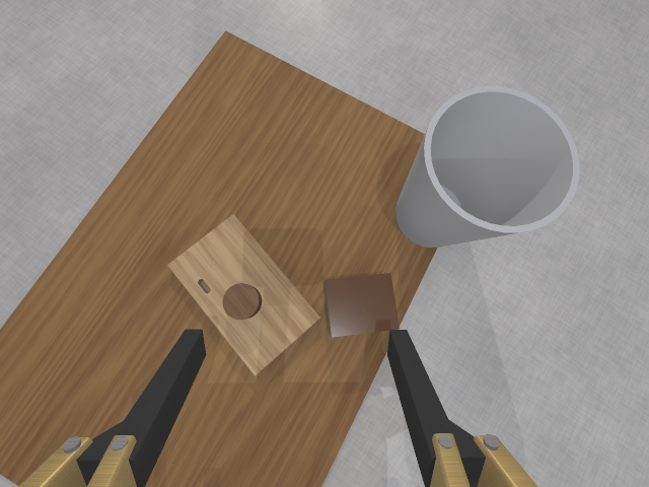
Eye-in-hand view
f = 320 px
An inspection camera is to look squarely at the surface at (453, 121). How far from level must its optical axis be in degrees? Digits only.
7

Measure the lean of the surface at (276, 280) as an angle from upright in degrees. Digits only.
90

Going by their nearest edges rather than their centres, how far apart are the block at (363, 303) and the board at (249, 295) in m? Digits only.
0.004

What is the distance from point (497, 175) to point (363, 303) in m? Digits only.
0.110

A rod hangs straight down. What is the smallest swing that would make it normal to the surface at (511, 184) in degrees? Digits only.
83

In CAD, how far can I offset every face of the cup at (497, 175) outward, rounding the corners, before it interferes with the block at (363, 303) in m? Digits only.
0.030

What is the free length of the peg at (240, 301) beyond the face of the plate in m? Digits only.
0.013

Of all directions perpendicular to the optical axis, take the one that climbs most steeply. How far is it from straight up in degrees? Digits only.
78

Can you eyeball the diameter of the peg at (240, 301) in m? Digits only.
0.021

